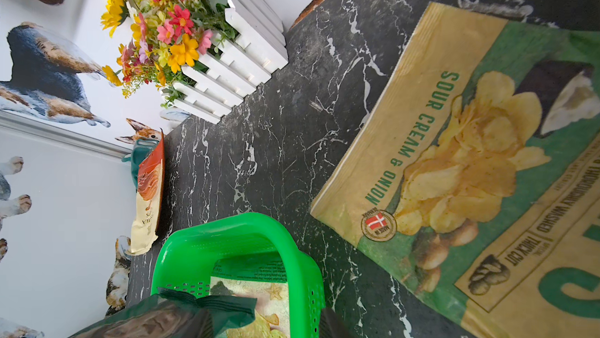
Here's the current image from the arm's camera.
Based on this photo, does the end effector appear left of the bag at (464, 190)? Return a boolean.
True
Would the basket at (244, 234) be too far for the gripper if its fingertips can move just 0.3 metres? Return a boolean.
False
